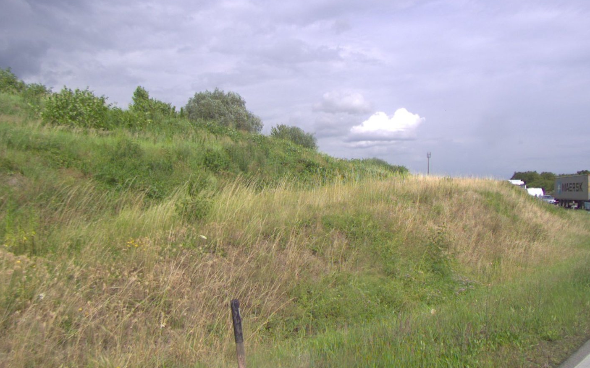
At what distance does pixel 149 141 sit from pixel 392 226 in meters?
10.0

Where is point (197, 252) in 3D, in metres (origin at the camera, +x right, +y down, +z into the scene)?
(-1.39, 0.93, 5.84)

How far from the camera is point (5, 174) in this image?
963 centimetres

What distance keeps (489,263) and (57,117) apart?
15619mm

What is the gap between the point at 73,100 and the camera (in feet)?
53.2

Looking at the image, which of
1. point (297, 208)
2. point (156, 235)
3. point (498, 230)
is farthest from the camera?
point (498, 230)

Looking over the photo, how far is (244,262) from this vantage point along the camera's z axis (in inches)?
259

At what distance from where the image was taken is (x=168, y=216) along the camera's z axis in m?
7.73

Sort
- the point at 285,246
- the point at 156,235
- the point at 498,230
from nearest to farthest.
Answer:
the point at 156,235 → the point at 285,246 → the point at 498,230

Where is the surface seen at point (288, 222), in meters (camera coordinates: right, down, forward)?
(-0.13, 0.75, 8.32)

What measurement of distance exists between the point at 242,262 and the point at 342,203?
522cm

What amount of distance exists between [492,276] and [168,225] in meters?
7.70

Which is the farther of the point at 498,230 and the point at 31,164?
the point at 498,230

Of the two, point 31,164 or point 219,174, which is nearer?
point 31,164

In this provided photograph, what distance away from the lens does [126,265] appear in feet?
17.4

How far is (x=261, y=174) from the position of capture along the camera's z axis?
1689 cm

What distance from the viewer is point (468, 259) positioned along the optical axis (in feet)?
36.6

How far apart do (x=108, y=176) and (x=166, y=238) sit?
6.03 meters

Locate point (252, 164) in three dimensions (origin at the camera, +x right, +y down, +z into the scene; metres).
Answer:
(-1.89, -0.85, 18.52)

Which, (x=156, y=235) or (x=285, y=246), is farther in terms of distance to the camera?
(x=285, y=246)

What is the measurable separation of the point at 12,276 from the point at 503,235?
538 inches

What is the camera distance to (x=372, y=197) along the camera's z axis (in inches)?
514

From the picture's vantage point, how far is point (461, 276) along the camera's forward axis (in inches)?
343
